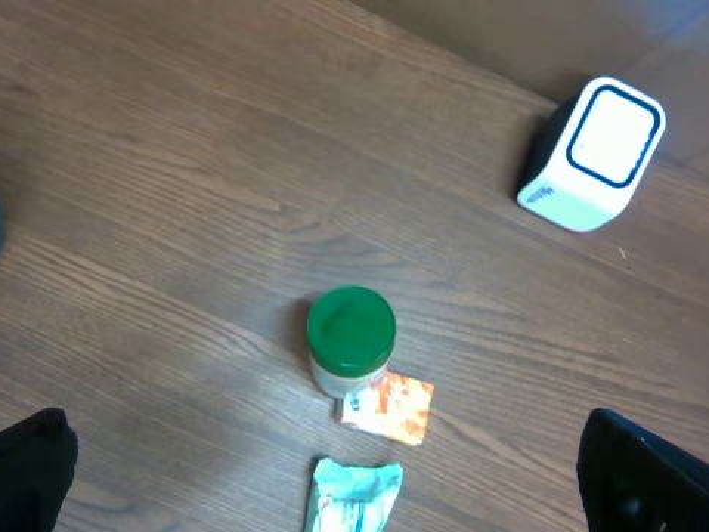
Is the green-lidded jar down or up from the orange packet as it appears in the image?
up
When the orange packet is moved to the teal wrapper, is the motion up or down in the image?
down
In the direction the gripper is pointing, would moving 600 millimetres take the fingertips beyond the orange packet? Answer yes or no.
yes
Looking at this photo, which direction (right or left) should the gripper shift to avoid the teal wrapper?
left
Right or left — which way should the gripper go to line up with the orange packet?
right
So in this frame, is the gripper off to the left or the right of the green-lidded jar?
left
